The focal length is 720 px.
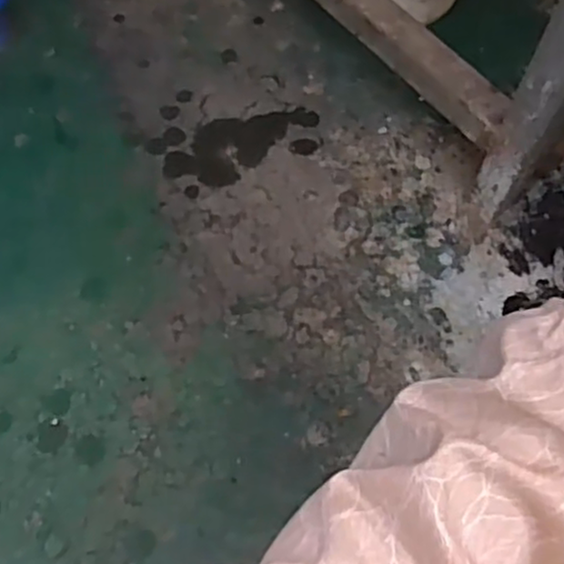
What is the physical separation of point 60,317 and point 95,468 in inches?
6.19

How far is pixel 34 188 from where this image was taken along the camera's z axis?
820 millimetres

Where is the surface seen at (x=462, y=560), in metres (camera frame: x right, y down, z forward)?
(0.076, 0.115, 0.313)

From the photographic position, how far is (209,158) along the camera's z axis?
0.831m

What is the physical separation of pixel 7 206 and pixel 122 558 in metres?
0.390

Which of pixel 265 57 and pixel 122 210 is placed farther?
pixel 265 57

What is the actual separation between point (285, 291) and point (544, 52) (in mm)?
356

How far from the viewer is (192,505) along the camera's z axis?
0.698 metres

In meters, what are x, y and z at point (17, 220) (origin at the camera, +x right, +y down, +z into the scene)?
(-0.290, -0.069, 0.805)

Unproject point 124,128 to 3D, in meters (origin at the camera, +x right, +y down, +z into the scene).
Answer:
(-0.187, -0.182, 0.851)

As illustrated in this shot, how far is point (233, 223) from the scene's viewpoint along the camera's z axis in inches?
31.66

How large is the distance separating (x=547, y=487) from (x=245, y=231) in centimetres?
52.4

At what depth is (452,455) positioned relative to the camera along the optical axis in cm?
32.5

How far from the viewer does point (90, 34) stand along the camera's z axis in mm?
904

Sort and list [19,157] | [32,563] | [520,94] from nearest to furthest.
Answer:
[520,94] → [32,563] → [19,157]

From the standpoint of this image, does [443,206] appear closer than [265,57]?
Yes

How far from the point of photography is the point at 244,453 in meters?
0.713

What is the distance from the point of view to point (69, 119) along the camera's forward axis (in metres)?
0.855

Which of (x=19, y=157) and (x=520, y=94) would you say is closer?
(x=520, y=94)

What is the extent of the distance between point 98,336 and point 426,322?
0.338m

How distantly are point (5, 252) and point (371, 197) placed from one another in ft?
1.331

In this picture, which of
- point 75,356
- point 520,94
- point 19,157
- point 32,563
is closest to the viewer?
point 520,94

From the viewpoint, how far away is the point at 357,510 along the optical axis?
0.339m
